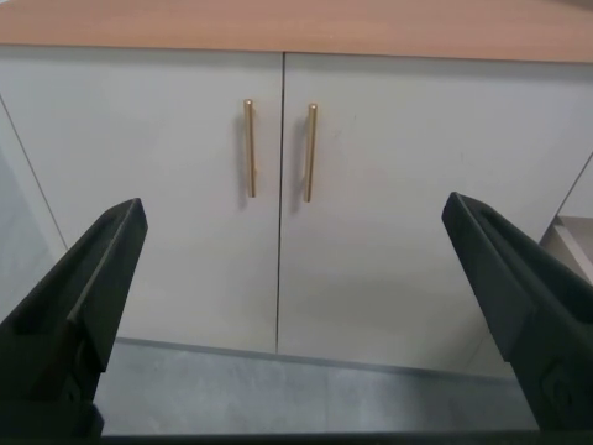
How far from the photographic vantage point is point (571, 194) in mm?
580

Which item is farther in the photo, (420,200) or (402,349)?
(402,349)

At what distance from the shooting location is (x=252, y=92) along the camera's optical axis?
487mm

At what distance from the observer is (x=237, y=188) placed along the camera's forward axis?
582 mm

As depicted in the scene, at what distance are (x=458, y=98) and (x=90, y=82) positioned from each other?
44.5 centimetres

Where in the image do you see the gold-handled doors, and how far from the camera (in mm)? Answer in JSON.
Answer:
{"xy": [281, 148], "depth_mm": 538}

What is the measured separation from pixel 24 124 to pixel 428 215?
0.583 metres

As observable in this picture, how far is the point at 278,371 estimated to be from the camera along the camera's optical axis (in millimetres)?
936

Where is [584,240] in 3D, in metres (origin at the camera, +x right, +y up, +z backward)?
(0.425, -0.027, -0.622)

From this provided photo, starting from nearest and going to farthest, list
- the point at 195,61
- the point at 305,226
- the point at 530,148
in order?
1. the point at 195,61
2. the point at 530,148
3. the point at 305,226

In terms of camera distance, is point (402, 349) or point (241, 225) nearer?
point (241, 225)

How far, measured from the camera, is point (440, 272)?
68.7 centimetres

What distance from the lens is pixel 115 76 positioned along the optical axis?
476 millimetres

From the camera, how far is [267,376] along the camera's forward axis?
0.924 m

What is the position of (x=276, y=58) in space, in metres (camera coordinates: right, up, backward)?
(-0.024, 0.186, -0.460)

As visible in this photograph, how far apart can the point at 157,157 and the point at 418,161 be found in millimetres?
354

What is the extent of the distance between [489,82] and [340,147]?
0.184 meters

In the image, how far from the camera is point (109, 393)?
866mm
